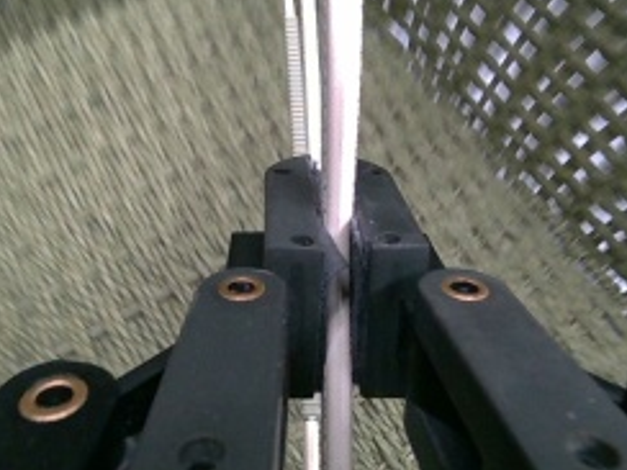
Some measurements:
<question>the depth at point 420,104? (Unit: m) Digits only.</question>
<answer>0.266</answer>
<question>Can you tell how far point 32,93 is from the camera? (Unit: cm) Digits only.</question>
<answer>24.7</answer>
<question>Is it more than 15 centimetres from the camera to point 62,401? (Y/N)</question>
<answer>N</answer>
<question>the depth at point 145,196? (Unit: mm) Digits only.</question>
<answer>234</answer>
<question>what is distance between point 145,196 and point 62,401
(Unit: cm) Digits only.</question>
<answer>17.9</answer>
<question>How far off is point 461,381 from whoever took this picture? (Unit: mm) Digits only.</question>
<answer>66</answer>
